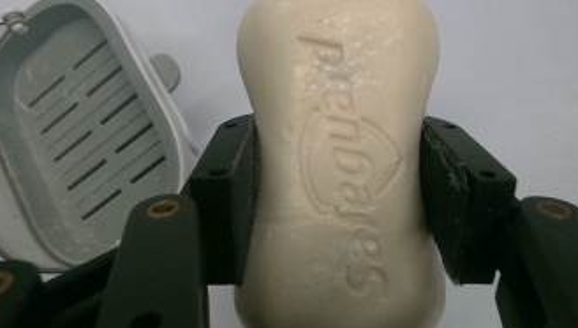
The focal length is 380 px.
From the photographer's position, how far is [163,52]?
0.225 m

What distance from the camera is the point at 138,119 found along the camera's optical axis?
0.179 meters

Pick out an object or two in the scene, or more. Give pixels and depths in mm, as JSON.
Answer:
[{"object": "open grey soap dish", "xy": [69, 136], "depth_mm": 191}]

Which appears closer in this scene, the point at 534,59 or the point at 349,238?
the point at 349,238

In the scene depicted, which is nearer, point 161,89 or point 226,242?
point 226,242

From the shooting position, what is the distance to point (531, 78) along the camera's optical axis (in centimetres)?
20.3

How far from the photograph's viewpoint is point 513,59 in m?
0.206

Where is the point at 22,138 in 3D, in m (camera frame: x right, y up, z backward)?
(-0.129, 0.012, -0.192)

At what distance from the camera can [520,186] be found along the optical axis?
0.637 ft

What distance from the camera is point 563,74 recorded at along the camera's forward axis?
20.2 cm

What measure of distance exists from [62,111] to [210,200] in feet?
0.510

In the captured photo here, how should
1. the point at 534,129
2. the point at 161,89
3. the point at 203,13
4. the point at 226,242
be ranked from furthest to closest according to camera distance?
the point at 203,13
the point at 534,129
the point at 161,89
the point at 226,242

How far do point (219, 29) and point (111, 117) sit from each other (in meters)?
0.082

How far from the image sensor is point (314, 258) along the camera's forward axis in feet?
0.256

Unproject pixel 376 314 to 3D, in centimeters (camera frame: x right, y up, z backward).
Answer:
(1.8, -3.1, -7.8)

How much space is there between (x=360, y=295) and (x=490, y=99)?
0.560 feet

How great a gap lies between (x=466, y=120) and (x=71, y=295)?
0.643ft

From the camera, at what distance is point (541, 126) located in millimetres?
199
